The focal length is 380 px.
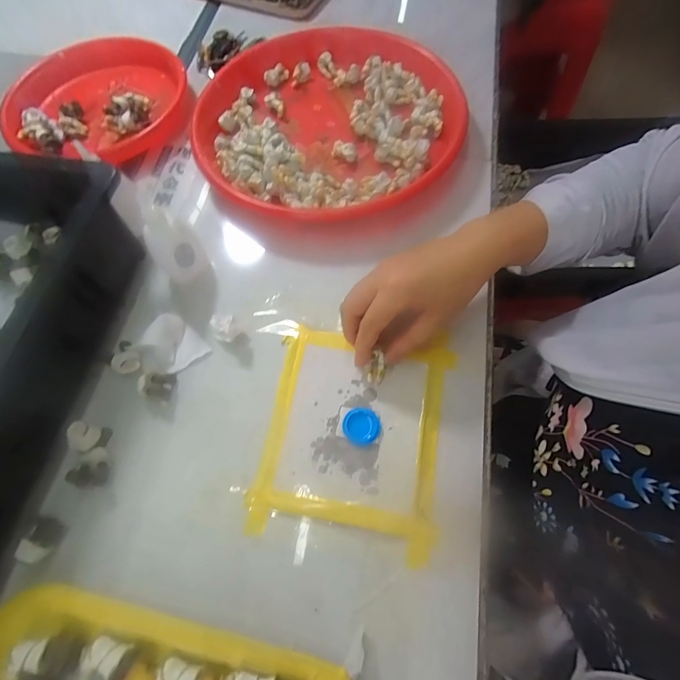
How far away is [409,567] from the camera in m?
0.265

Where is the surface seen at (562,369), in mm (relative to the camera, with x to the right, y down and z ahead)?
(158, 21, 268)

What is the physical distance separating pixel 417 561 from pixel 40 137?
0.585 m

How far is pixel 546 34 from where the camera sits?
1.023 m

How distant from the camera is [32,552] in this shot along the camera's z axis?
10.58 inches

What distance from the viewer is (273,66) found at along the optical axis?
0.477 meters

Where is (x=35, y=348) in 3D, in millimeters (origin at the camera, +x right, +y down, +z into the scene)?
(-262, 7, 323)

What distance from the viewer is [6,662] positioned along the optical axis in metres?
0.241

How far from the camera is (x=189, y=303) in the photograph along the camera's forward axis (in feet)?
1.207

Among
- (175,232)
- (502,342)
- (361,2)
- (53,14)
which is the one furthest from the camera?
(53,14)

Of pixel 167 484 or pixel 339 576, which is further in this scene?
pixel 167 484

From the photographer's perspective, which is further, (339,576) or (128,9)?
(128,9)

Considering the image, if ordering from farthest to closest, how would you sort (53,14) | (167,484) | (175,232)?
(53,14)
(175,232)
(167,484)

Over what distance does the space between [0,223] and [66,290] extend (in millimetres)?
144

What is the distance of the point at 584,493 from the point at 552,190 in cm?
23.9

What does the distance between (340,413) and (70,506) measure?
0.216 m

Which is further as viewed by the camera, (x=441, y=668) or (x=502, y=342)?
(x=502, y=342)

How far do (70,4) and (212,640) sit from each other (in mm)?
1391

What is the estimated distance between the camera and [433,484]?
0.282 m

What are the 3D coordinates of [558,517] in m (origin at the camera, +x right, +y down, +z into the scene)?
(0.161, 0.130, 0.277)

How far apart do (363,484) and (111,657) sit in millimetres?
192

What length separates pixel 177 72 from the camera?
1.581ft

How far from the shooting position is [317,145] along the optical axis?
43.5 cm
